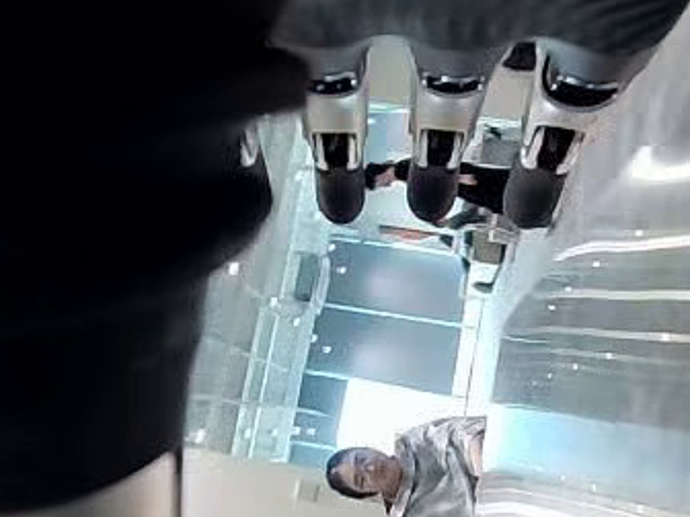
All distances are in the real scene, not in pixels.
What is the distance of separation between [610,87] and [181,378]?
0.090 metres

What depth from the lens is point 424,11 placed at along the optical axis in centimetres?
8.6

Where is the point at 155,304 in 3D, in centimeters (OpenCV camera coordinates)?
(-1.7, 0.4, 5.6)

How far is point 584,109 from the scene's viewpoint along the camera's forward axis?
0.125 metres

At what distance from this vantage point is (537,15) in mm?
86

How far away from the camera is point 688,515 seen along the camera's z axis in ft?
0.589

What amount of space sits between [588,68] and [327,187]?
9.4 cm

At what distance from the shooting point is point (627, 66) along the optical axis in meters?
0.103

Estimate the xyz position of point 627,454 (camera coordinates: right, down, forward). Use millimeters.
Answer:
(111, 77, 237)

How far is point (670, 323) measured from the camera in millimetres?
221

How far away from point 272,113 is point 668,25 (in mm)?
64

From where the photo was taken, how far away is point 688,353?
0.667ft

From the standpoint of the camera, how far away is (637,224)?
0.281 m

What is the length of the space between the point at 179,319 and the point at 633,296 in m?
0.252

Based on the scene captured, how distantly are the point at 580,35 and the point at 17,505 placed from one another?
90mm

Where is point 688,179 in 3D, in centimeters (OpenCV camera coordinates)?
(12.5, -2.8, 23.3)

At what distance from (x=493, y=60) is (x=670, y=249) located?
0.170 metres

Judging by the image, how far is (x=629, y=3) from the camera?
8.5cm
